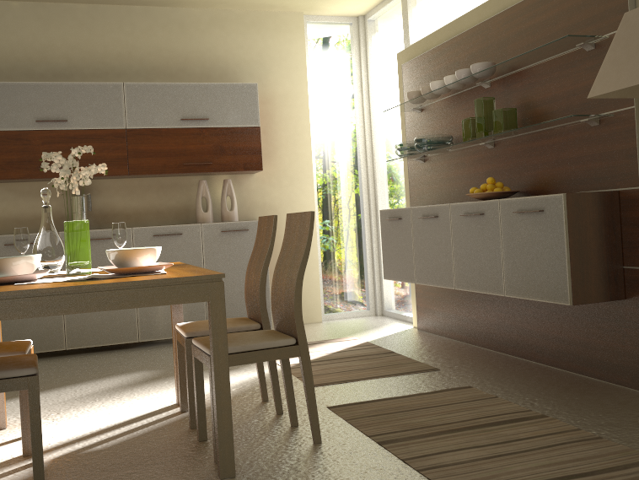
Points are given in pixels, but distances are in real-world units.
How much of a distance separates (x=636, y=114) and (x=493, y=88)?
1374mm

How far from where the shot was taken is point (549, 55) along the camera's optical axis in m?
4.19

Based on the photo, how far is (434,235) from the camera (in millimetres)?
5158

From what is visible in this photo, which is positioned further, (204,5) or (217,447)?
(204,5)

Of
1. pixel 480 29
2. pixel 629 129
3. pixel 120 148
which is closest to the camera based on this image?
pixel 629 129

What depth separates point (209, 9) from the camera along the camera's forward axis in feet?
22.6

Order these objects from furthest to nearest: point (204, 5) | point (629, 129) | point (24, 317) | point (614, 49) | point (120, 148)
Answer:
point (204, 5) > point (120, 148) > point (629, 129) > point (614, 49) > point (24, 317)

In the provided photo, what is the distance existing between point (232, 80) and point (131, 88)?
3.31 feet

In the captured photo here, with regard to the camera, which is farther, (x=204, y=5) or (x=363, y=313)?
(x=363, y=313)

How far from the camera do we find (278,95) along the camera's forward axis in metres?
7.09

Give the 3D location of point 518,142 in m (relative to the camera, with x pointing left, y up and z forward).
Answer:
(-1.26, 0.62, 4.70)

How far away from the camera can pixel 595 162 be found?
400 cm

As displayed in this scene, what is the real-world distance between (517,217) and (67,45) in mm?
4343

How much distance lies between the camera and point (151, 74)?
6.73m

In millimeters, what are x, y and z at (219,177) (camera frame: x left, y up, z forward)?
(921, 577, 6919)

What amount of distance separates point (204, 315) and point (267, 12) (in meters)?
2.90

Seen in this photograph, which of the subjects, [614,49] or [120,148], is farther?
[120,148]

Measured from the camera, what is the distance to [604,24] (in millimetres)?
3854

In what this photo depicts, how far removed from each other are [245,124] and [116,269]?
12.3 ft

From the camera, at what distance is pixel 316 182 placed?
24.0 feet

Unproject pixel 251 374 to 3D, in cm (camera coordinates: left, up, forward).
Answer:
(44, -88, 491)

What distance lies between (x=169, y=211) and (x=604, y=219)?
13.5 feet

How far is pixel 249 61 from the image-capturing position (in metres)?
7.00
